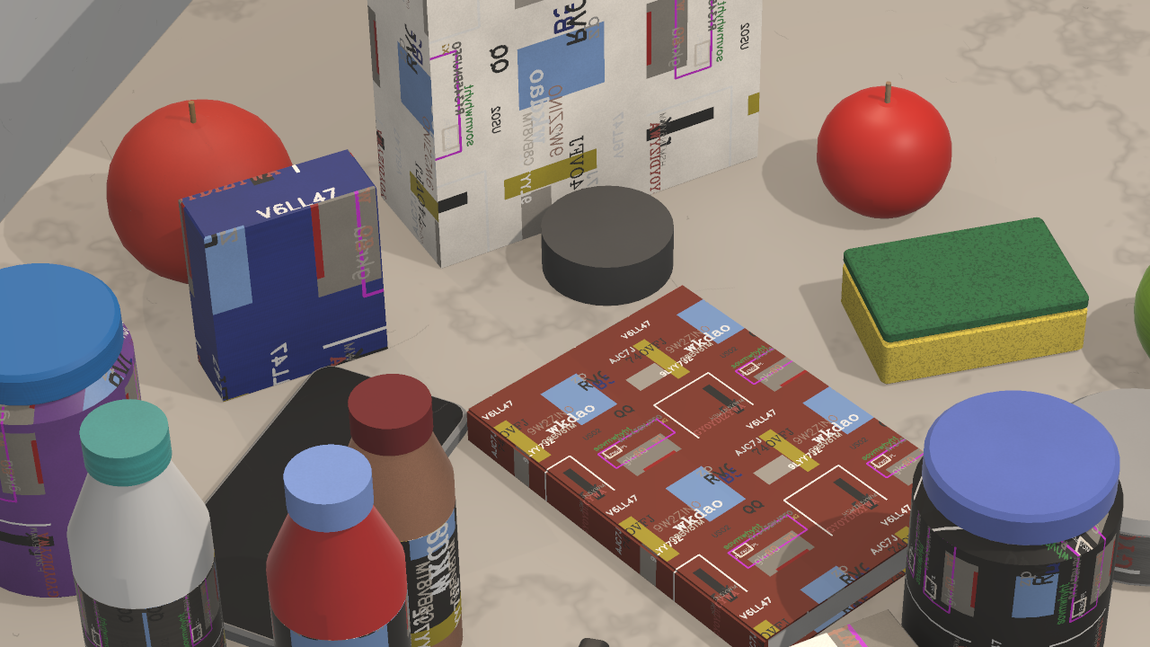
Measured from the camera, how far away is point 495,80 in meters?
1.28

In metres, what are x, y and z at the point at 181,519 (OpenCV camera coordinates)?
(-0.135, 0.068, 1.034)

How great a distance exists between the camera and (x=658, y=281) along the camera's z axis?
4.294ft

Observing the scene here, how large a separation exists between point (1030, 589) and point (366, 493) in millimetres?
245

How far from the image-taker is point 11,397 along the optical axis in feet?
3.62

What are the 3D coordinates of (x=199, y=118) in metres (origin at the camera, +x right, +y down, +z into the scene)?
(-0.161, -0.088, 1.287)

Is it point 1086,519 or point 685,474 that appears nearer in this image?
point 1086,519

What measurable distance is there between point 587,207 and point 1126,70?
0.949 feet

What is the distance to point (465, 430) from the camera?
1240 mm

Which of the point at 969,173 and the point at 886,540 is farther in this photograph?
the point at 969,173

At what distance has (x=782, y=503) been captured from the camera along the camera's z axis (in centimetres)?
118.4

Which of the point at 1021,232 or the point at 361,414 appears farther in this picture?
the point at 1021,232

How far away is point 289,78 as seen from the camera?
1439 mm

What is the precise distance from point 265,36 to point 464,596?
1.313 feet

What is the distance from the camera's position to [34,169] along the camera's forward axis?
1767 mm

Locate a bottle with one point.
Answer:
[141,537]

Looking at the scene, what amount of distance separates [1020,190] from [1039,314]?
0.12 meters

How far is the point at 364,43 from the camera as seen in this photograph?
146.1cm
